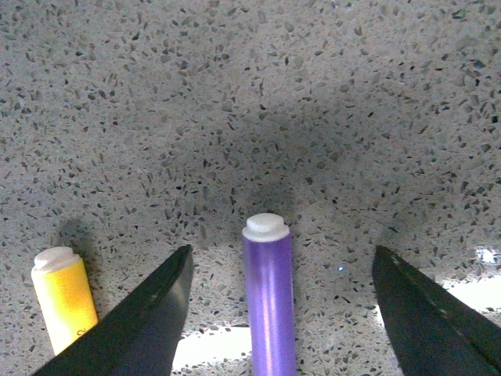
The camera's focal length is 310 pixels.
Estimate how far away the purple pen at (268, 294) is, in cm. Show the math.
Physical size ≈ 1.5 cm
Endpoints: (247, 296), (293, 293)
Apparent size = sqrt((293 - 247)^2 + (296 - 293)^2) = 46 px
Depth = focal length * physical size / apparent size = 310 * 1.5 / 46 = 10.1 cm
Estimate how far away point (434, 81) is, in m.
0.091
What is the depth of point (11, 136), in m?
0.113
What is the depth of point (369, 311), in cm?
10.6
